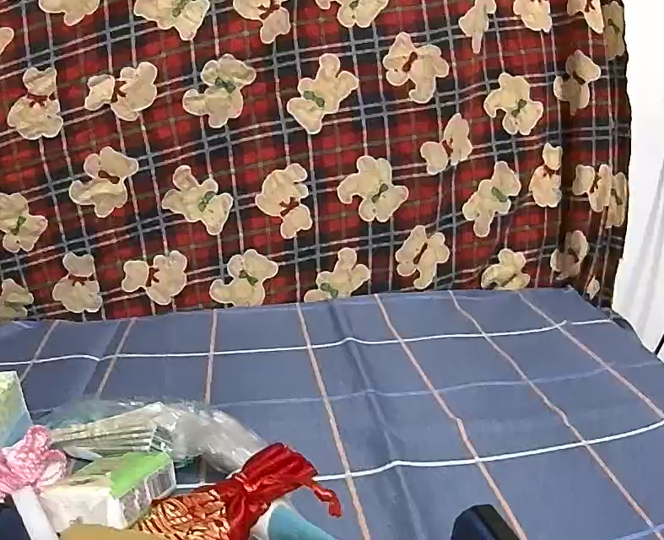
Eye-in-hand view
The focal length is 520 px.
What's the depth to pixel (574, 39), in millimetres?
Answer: 526
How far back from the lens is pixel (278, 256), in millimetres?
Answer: 566
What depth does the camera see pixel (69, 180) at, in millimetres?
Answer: 477
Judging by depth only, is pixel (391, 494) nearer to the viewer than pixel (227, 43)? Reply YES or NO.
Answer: YES.
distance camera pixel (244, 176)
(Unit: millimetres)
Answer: 531
